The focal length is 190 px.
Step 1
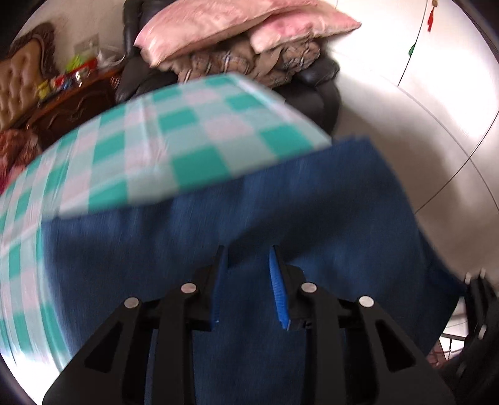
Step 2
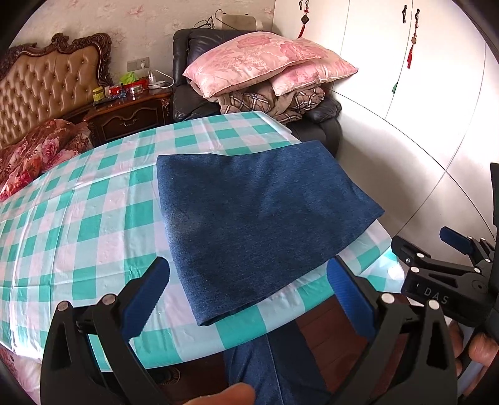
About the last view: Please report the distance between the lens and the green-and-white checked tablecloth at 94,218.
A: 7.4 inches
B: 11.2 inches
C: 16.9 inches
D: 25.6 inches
B
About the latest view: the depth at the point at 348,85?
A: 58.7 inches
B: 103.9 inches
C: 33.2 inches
C
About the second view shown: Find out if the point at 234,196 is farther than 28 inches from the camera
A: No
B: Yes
A
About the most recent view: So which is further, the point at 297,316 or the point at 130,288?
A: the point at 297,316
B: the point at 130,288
A
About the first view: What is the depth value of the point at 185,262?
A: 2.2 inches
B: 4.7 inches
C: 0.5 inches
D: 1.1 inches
B
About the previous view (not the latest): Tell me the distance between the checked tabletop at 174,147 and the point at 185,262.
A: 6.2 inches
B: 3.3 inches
A
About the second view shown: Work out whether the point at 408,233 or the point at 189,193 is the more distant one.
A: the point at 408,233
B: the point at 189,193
A
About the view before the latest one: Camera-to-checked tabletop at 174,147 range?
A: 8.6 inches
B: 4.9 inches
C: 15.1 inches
A
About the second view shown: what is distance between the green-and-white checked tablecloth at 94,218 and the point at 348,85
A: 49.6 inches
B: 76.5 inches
A
